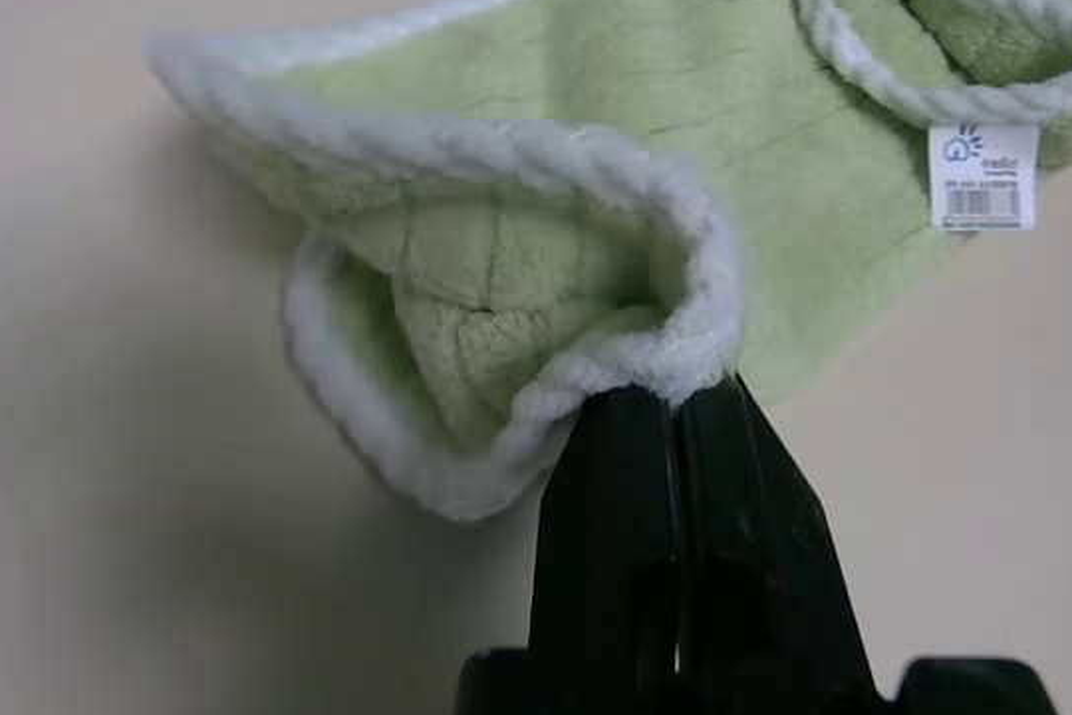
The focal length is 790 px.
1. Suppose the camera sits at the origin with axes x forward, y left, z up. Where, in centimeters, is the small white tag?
[16.0, -8.1, 2.6]
